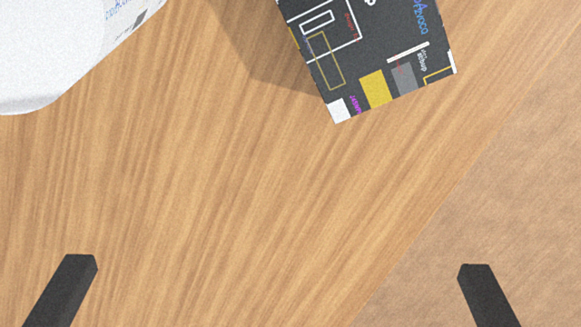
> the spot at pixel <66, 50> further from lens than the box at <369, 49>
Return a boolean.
false
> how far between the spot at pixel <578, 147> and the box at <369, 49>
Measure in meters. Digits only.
1.132
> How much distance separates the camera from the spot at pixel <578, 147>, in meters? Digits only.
1.102
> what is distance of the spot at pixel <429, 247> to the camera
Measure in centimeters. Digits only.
128.4
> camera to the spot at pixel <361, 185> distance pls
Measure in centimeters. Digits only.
29.3
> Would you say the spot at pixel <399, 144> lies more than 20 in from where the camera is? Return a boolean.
false
